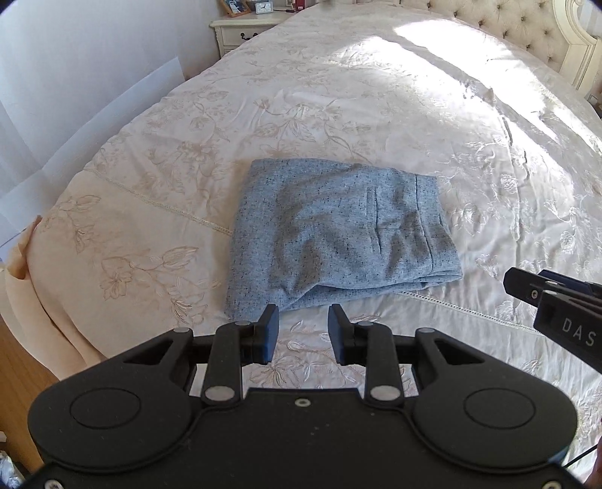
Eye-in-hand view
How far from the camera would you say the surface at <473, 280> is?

~13.8in.

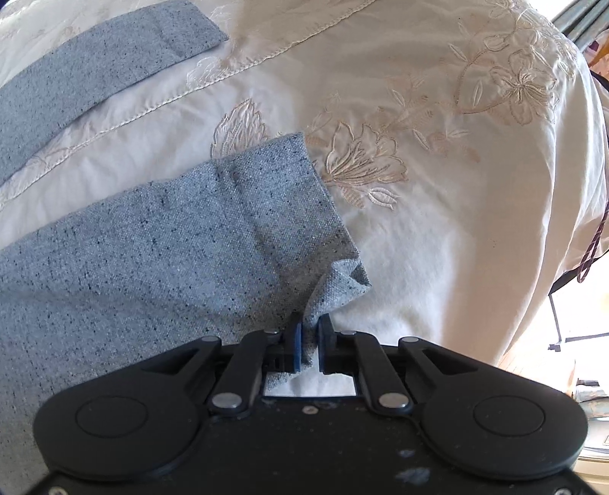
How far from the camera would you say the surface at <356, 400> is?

~2.3in.

